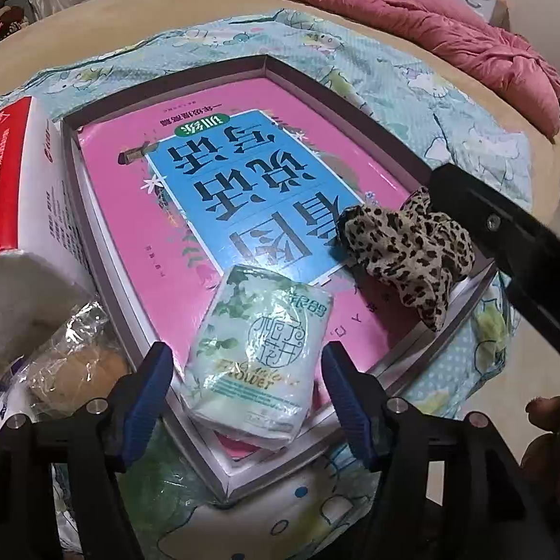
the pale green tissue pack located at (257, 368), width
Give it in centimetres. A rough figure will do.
5 centimetres

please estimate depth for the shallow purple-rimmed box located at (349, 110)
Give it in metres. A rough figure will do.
0.22 metres

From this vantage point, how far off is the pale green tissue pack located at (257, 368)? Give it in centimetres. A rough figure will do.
12 centimetres

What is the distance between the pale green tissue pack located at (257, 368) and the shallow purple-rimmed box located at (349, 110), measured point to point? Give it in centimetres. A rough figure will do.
22 centimetres

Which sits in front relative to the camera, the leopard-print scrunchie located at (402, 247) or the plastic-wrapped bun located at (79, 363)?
the plastic-wrapped bun

